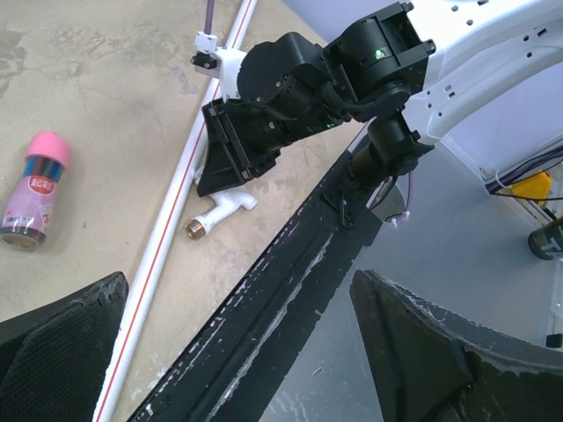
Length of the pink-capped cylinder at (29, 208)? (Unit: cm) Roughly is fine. 13 cm.
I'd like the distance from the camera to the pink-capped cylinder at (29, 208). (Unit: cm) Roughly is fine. 37 cm.
